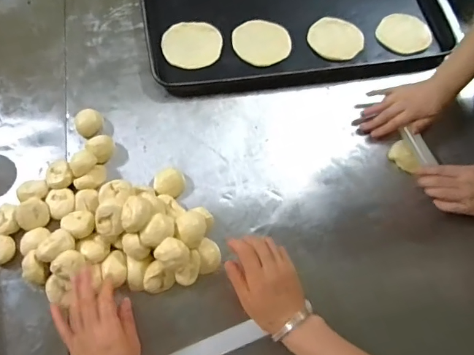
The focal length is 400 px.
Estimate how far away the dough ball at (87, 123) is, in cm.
70.9
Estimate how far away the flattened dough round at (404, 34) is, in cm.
80.1
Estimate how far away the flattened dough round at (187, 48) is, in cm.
78.3
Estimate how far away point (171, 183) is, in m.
0.653
